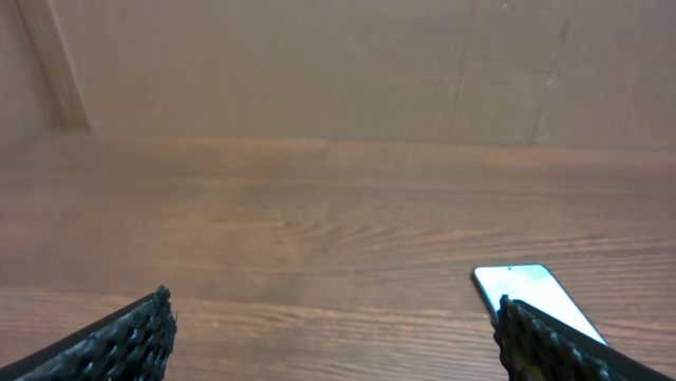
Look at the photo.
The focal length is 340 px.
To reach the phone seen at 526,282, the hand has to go right.
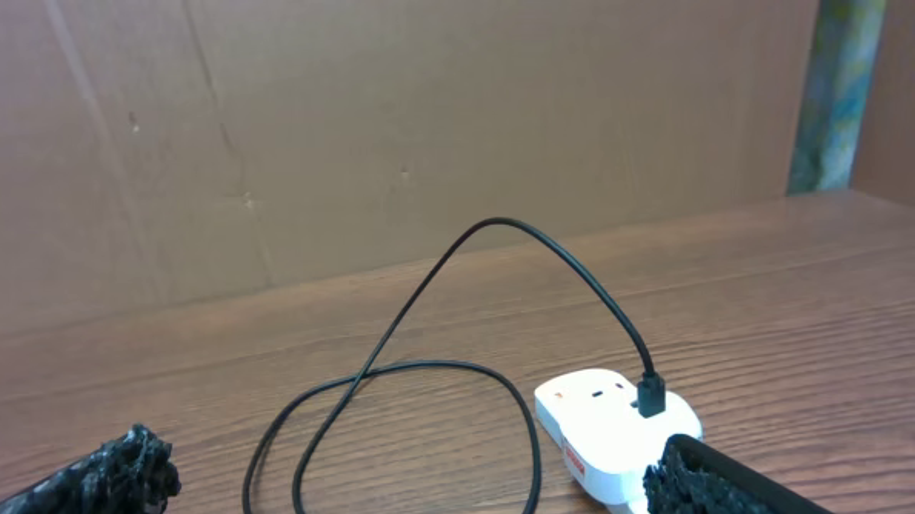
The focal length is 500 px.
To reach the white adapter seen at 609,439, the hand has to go right.
